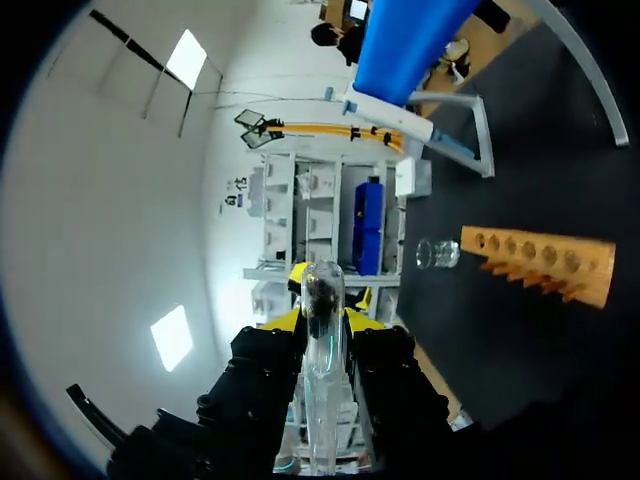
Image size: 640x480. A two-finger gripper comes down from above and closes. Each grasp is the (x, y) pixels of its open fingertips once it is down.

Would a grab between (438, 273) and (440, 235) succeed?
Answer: Yes

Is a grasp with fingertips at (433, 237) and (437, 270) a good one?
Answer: Yes

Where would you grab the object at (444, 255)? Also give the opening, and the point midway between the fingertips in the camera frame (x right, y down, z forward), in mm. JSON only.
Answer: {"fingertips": [[434, 273], [435, 234]], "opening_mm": 84, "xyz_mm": [243, 43, 415]}

